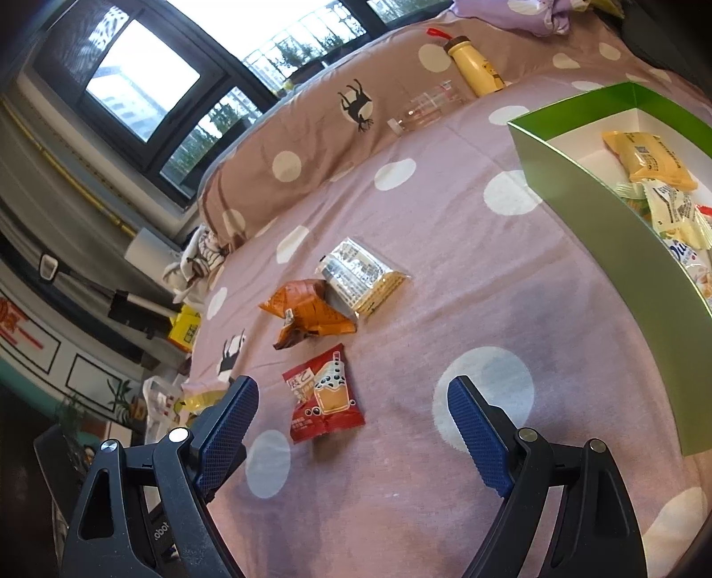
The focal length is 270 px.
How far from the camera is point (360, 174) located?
1.363ft

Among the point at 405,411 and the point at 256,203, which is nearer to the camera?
the point at 405,411

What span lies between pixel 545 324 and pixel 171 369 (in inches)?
78.92

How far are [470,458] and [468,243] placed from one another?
0.174 m

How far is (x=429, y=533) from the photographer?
11.7cm

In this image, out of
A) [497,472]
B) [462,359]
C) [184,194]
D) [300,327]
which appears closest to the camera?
[497,472]

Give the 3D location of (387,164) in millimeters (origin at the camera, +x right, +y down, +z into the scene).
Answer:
(52, -217, 386)

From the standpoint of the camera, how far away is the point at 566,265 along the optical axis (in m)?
0.155

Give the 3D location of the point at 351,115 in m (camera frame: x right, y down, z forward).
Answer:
(-0.005, -0.381, 0.460)

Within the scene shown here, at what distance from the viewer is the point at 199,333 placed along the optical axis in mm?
470

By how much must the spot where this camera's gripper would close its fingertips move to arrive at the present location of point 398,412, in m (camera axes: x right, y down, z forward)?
(0.030, 0.040, 0.053)

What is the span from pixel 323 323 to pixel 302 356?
53 millimetres

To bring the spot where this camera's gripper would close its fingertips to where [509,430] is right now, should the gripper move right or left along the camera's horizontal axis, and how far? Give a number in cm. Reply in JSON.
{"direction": "right", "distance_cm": 4.9}

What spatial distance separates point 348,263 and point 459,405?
208mm

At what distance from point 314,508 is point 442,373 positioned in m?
0.144

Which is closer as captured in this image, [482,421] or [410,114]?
[482,421]

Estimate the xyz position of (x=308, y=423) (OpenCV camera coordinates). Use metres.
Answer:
(-0.036, 0.094, 0.199)

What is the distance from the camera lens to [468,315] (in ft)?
0.624

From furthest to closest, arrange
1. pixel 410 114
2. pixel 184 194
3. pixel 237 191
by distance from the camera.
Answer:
pixel 184 194
pixel 237 191
pixel 410 114

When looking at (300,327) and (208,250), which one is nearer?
(300,327)

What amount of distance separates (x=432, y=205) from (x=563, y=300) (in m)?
0.179

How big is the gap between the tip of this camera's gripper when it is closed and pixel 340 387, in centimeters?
8.6

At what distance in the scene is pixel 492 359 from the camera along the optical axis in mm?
161

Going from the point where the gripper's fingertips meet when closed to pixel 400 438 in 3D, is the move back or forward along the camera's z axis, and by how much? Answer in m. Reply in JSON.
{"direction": "forward", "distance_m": 0.041}

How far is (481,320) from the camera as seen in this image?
18.2cm

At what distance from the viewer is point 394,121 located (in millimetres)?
448

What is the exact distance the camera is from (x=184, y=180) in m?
1.088
